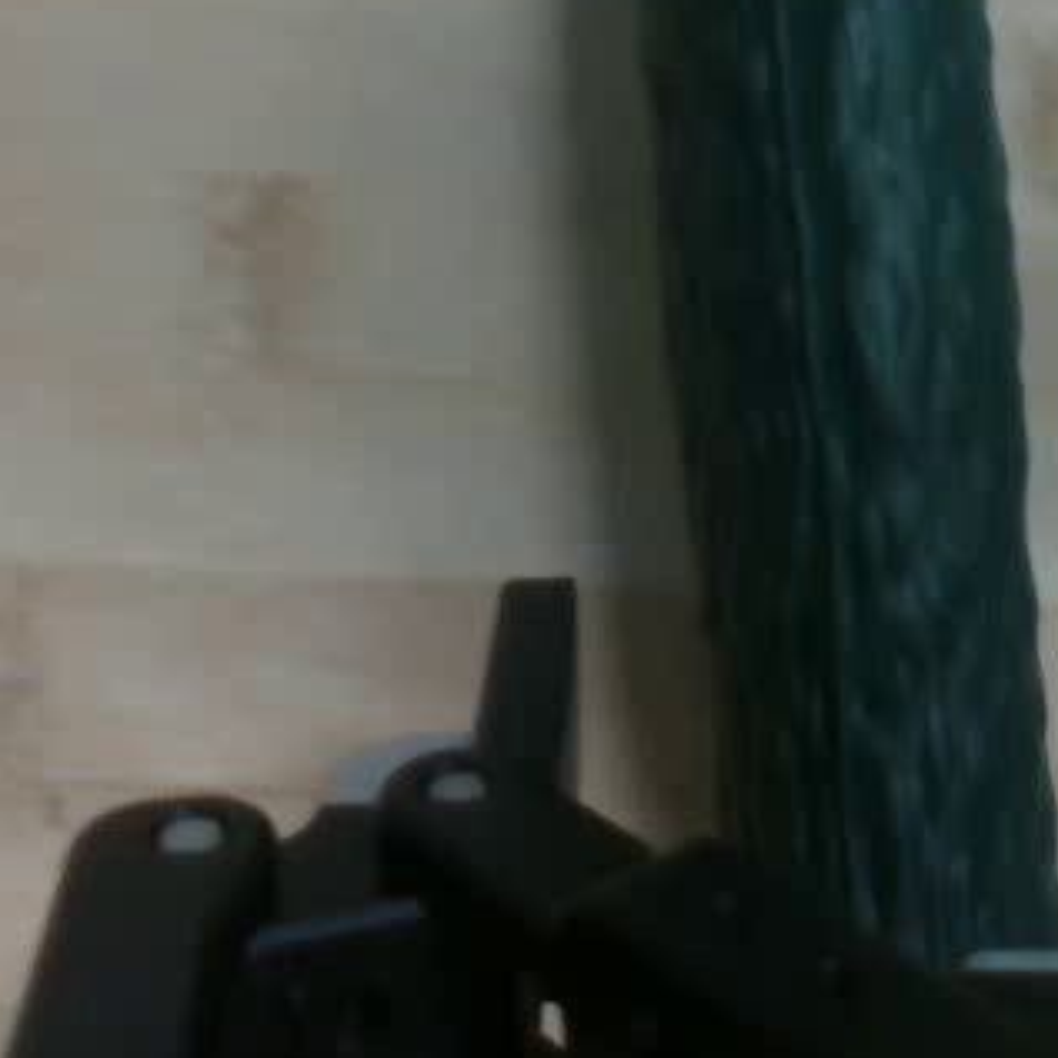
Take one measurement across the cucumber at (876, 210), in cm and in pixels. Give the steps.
Real size ≈ 3.8 cm
Endpoints: (660, 231), (1006, 199)
Size in pixels = sqrt((1006 - 660)^2 + (231 - 199)^2) = 347 px
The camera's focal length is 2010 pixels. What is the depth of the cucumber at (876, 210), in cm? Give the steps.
Depth = focal length * real size / size in pixels = 2010 * 3.8 / 347 = 22.0 cm
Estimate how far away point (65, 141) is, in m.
0.242
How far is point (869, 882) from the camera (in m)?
0.199
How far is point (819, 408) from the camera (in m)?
0.207
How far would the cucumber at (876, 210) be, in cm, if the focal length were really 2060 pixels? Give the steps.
Depth = focal length * real size / size in pixels = 2060 * 3.8 / 347 = 22.6 cm
